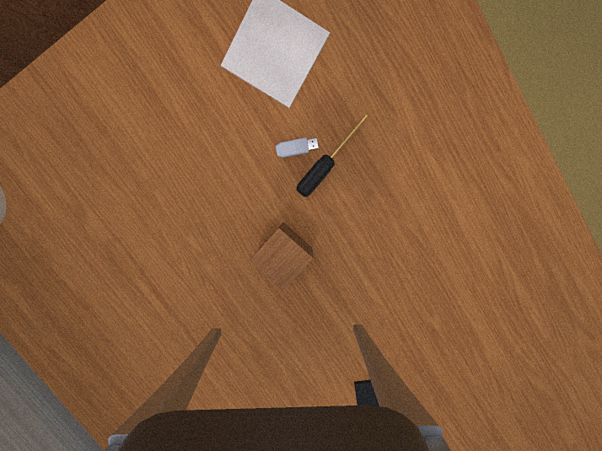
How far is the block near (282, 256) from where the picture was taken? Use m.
0.256

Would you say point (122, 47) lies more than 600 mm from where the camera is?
No.

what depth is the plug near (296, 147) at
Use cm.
27.9

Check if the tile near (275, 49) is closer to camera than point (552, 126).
Yes.

